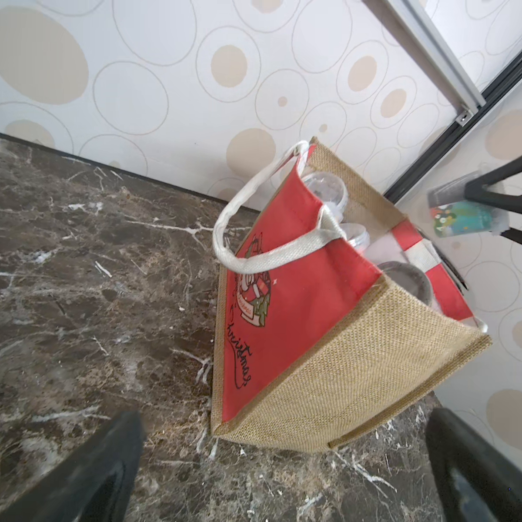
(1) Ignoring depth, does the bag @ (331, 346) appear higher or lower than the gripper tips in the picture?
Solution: The bag @ (331, 346) is higher in the picture.
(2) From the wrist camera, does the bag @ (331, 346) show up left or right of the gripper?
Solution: That's right.
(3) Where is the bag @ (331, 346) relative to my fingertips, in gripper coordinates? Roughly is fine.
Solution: Shift 40 millimetres right, 81 millimetres down and 124 millimetres forward.
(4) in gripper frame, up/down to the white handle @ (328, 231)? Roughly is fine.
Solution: Shift 3 millimetres up to line up.
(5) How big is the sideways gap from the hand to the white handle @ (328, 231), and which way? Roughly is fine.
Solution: About 36 millimetres right, I think.
